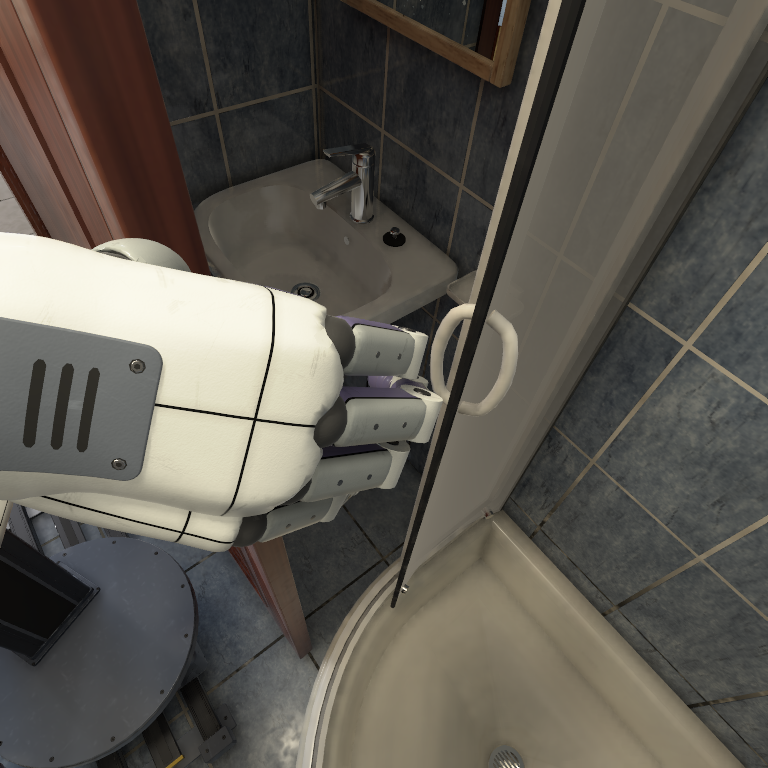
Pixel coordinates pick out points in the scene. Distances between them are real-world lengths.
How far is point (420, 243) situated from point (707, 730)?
46.89 inches

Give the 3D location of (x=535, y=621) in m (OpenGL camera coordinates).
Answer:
(0.390, -0.612, -1.305)

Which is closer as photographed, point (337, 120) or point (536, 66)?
point (536, 66)

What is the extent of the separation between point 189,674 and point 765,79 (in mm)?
1436

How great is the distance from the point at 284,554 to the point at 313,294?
1.963 feet

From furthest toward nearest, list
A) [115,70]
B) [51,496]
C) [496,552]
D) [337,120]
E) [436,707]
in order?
1. [496,552]
2. [436,707]
3. [337,120]
4. [115,70]
5. [51,496]

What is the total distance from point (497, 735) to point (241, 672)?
64.9 centimetres

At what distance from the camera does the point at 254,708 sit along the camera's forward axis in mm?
1263

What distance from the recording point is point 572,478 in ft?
3.439

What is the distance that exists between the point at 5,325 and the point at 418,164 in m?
0.975

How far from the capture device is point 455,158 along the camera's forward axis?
89.0 centimetres

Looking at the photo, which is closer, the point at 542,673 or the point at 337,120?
the point at 337,120

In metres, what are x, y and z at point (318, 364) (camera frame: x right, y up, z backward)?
(-0.017, 0.005, -0.128)

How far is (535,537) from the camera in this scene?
1.279 m

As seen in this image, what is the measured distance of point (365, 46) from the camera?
3.080 ft

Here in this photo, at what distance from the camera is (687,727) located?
3.521ft

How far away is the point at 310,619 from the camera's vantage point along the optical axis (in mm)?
1394

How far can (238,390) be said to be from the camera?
0.400 ft

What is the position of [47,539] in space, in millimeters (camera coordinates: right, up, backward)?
(-983, -454, -1480)

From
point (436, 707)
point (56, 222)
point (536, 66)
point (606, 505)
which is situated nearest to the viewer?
point (536, 66)

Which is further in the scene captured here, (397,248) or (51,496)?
(397,248)

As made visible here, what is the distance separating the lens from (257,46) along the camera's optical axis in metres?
0.984

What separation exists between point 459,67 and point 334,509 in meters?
0.829
